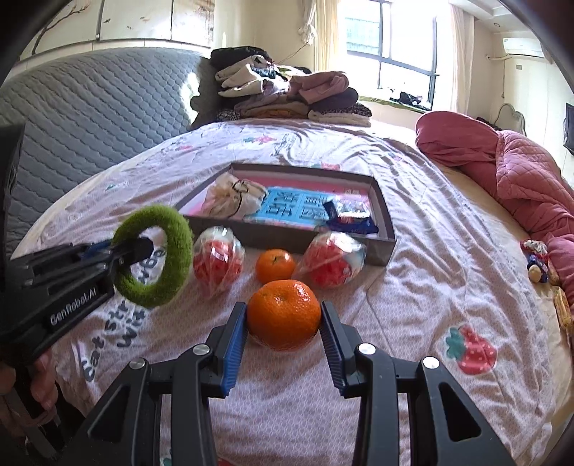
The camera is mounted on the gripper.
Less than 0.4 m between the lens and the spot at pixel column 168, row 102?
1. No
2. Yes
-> 1.
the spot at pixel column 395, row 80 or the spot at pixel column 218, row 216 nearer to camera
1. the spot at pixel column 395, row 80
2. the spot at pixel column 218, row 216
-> 2.
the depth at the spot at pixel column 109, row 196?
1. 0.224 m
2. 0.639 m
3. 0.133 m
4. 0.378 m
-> 4.
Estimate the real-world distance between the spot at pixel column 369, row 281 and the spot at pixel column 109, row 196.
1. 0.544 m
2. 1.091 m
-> 1.
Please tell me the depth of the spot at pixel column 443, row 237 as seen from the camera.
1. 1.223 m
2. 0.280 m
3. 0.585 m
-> 2.
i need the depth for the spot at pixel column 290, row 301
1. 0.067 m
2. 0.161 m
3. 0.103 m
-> 3.
